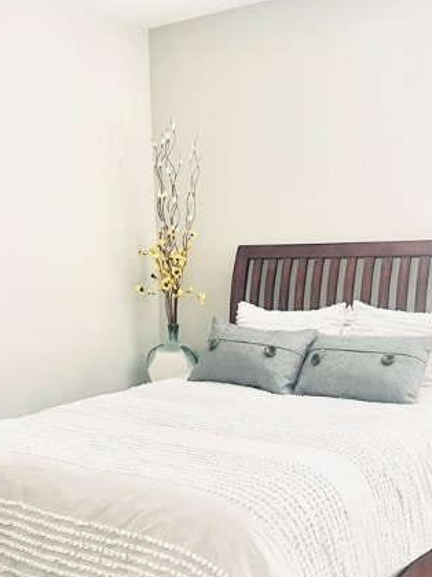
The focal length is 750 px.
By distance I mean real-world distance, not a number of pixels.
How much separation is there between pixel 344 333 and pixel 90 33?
2364 mm

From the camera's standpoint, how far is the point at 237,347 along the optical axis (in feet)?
11.7

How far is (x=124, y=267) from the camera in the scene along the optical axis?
4708 millimetres

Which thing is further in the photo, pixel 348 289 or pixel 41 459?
pixel 348 289

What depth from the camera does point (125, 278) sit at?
4.71 metres

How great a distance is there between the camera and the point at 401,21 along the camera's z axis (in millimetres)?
3848

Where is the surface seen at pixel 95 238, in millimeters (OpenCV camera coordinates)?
(-702, -287, 4515)

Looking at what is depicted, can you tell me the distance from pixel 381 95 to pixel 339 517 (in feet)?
8.36

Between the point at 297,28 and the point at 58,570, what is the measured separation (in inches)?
128

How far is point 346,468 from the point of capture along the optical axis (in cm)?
221

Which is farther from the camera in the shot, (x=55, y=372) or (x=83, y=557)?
(x=55, y=372)

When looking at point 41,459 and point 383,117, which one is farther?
point 383,117

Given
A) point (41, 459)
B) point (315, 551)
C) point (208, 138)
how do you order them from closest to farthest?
point (315, 551) → point (41, 459) → point (208, 138)

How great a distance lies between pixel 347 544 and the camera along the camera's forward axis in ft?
6.66

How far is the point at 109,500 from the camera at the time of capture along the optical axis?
6.69ft

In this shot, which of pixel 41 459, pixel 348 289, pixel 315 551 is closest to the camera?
pixel 315 551

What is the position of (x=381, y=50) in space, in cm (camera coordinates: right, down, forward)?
(86, -123, 392)

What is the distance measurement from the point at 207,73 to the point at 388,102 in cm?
125

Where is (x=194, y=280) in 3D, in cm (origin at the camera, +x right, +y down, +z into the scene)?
(-13, -5, 481)

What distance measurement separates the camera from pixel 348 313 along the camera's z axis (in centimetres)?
368

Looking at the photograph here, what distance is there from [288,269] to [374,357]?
1.17 metres

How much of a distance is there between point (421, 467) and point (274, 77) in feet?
8.58

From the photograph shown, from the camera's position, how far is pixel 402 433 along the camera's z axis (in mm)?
2563
